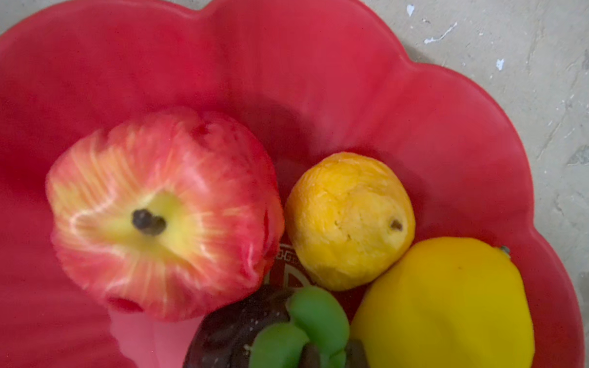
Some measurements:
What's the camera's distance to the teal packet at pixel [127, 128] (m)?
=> no teal packet in this image
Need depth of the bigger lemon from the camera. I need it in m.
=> 0.110
